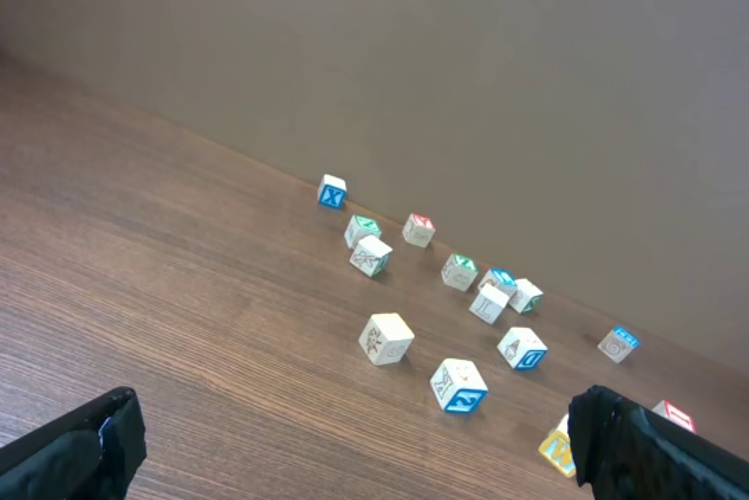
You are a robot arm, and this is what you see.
If a vertical crop line were drawn between the pale wooden cube at [386, 338] and the baseball-picture cube at [522, 347], which side, left or right, should you keep to retain the pale wooden cube at [386, 338]? Format: JSON -> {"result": "left"}
If the gripper's lateral error is its position minus the baseball-picture cube at [522, 347]'s, with rightward positive in the camera view, is that error negative or positive? Format: JSON -> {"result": "negative"}
